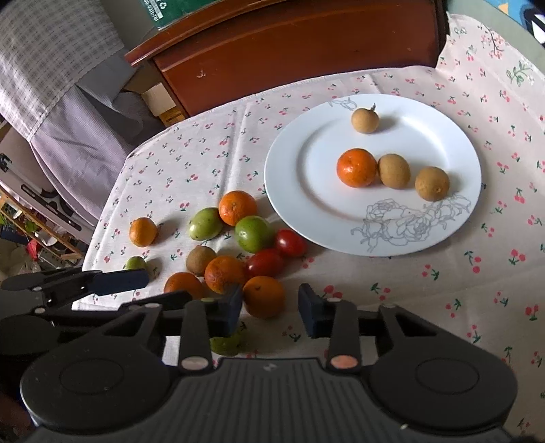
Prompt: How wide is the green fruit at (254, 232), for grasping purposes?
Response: 1.1 inches

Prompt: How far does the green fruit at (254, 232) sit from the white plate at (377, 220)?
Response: 3.7 inches

